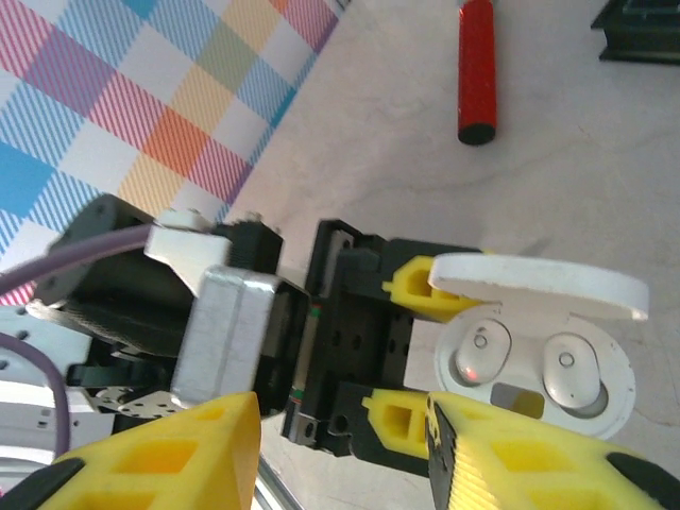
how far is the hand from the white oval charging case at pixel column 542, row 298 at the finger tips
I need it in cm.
6.6 cm.
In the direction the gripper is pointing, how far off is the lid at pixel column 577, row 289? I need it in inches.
0.9 in.
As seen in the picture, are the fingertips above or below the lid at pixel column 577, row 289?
Below.
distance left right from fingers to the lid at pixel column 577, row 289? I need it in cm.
5.9 cm right.
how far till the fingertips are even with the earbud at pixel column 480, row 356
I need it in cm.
4.4 cm.
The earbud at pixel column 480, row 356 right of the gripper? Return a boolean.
True
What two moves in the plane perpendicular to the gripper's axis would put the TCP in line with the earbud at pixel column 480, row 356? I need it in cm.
4.8 cm right, 2.0 cm down.
